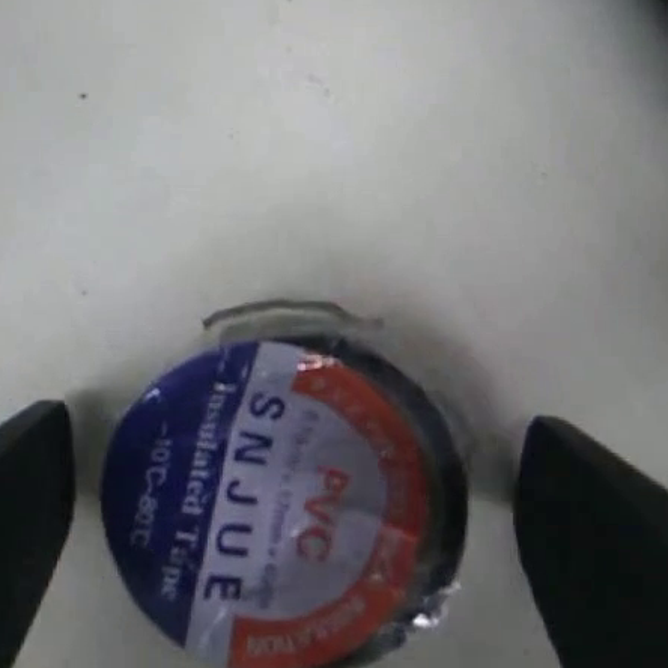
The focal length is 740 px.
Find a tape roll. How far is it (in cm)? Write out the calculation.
Position in the image: (282, 525)
Endpoints: (101, 500), (467, 500)
Size in pixels = 467 − 101 = 366 px
True size ≈ 5.3 cm
Depth = focal length × true size / size in pixels = 740 × 5.3 / 366 = 10.7 cm
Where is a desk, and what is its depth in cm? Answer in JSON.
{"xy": [103, 128], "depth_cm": 13.2}
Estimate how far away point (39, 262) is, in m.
0.131
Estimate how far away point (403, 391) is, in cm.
10.7
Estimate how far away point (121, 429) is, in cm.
10.8
